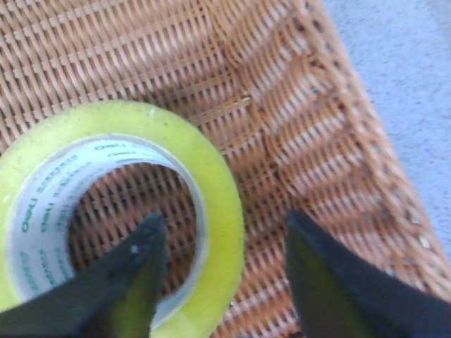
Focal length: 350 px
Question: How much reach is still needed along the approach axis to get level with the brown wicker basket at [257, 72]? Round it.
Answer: Roughly 0.11m ahead of the tips.

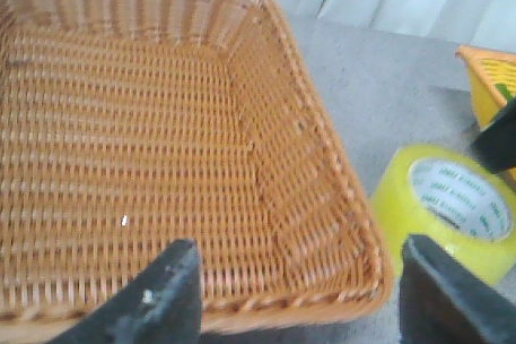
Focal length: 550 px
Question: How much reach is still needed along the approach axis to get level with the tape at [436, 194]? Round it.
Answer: Roughly 0.31m ahead of the tips.

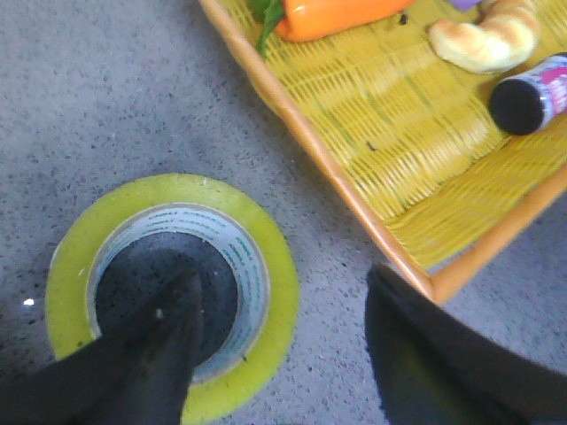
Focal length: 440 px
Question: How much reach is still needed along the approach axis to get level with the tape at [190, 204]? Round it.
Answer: Roughly 0.10m ahead of the tips.

